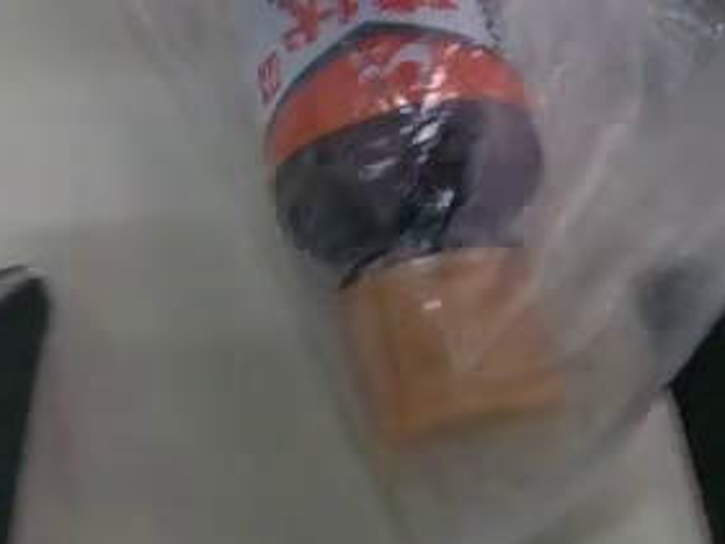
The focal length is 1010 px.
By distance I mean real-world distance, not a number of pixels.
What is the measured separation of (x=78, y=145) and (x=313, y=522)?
48 mm

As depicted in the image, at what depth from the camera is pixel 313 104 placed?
0.329 ft

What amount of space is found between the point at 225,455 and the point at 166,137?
3.6 cm

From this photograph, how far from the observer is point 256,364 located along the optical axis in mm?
104

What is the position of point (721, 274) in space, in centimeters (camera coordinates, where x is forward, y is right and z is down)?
(8.9, 3.0, 0.0)

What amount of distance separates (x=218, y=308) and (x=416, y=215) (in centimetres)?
2.4

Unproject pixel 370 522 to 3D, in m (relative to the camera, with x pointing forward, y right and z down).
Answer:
(0.098, 0.001, 0.024)

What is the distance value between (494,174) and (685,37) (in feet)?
0.09

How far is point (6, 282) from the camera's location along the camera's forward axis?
0.315ft

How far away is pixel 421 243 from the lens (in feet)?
0.31

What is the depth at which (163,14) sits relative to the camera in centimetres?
11.7

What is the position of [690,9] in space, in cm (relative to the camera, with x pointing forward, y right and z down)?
(11.7, 3.6, -3.0)

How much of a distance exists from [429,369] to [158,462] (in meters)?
0.03

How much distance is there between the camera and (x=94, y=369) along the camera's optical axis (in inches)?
3.91

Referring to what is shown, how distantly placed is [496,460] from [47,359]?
1.74 inches

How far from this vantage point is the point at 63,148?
10.9 centimetres

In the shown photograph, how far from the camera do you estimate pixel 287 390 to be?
4.07 inches

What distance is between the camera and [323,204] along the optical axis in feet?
0.33
